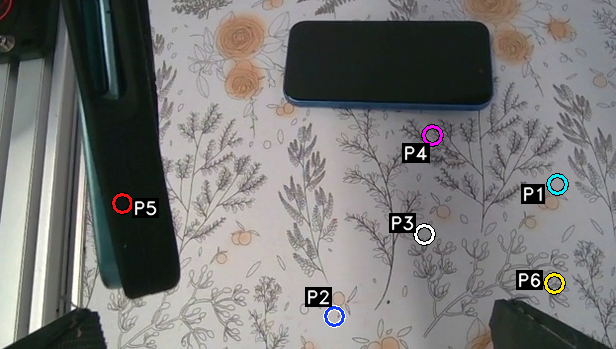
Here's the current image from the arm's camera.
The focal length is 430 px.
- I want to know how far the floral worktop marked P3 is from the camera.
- 0.280 meters.
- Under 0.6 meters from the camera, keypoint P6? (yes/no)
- Yes.
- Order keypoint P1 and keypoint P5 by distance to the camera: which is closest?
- Keypoint P5.
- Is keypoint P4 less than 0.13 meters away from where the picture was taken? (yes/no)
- No.
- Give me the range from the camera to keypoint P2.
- 0.267 meters.
